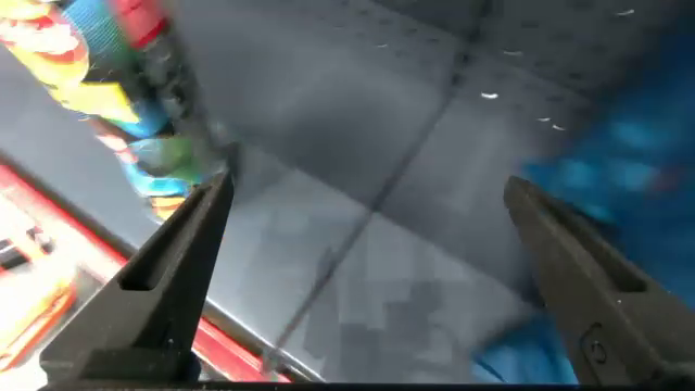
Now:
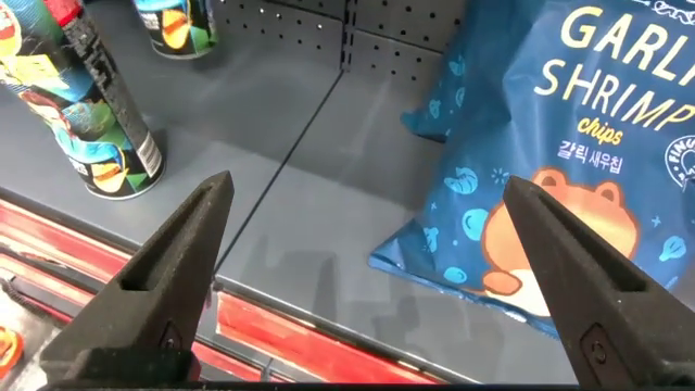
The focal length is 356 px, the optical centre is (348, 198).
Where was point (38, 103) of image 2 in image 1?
[104, 134]
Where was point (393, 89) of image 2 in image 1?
[515, 129]
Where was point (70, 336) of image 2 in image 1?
on the gripper
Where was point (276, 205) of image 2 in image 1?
[359, 267]
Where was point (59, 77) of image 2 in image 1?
[130, 109]
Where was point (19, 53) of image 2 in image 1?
[84, 80]
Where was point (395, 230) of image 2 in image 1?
[504, 323]
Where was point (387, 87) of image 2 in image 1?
[506, 124]
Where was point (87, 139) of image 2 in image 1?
[156, 175]
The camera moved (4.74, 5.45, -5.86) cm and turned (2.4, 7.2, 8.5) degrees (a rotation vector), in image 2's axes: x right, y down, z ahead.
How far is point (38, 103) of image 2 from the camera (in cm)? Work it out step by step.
In image 1: (104, 134)
Lens distortion: small
Without the rotation = (104, 134) rotated by (-2.4, -7.2, -8.5) degrees = (27, 187)
Parallax in y = 187 − 103 = 84 px
Pixels from centre = 187 − 198 = -11 px
Depth = (focal length × move down − pixels from centre × move ahead) / parallax = (356 × 5.45 − (-11) × (-5.86)) / 84 = (1940.2 − 64.46) / 84 = 1875.74 / 84 = 22.3 cm
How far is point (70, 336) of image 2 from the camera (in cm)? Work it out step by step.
In image 1: it moves with the camera, so can't triangulate
Estimated depth ≈ 6.5 cm
